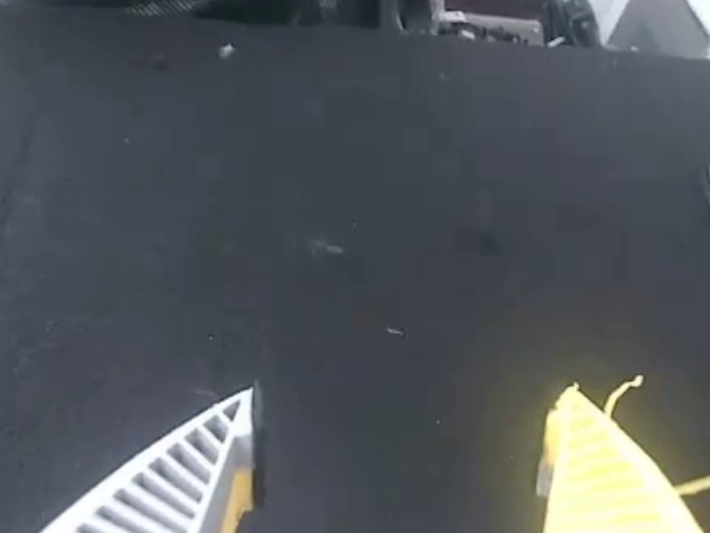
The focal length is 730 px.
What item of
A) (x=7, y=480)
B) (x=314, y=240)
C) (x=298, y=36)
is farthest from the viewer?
(x=298, y=36)

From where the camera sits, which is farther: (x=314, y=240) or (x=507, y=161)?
(x=507, y=161)

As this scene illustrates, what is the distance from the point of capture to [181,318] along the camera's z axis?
270 mm

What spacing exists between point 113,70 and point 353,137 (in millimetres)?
122

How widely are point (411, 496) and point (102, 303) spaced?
0.429 ft

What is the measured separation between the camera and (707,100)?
40.7 cm

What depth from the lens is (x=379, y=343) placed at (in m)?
0.28

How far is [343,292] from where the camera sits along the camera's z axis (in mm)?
290

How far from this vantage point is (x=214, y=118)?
34.1 cm

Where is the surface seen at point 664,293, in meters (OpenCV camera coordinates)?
(0.131, 0.012, 0.316)

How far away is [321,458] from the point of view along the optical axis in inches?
9.71

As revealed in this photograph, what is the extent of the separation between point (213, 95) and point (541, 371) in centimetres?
19.8

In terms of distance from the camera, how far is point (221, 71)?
36.5 cm

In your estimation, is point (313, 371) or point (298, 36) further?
point (298, 36)

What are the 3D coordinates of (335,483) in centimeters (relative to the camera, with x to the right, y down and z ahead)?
(-0.6, 7.2, 24.2)

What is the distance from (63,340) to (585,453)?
20.3cm

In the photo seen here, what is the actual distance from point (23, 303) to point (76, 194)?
57 millimetres

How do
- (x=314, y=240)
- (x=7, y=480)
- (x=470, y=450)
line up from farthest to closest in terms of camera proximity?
(x=314, y=240) → (x=470, y=450) → (x=7, y=480)

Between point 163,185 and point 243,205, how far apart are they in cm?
3.5

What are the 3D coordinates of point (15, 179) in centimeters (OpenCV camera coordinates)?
(-14.1, -3.6, 30.0)

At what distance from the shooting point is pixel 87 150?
1.038 ft

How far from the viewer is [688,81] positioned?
1.362ft

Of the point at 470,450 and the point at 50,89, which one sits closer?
the point at 470,450
